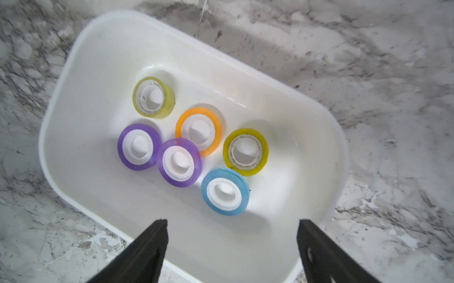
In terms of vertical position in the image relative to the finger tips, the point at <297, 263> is further down.
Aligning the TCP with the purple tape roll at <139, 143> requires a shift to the left.
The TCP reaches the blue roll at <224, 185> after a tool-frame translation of 5 mm left, 40 mm down and 84 mm forward.
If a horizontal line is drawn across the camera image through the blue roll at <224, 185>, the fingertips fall below it.
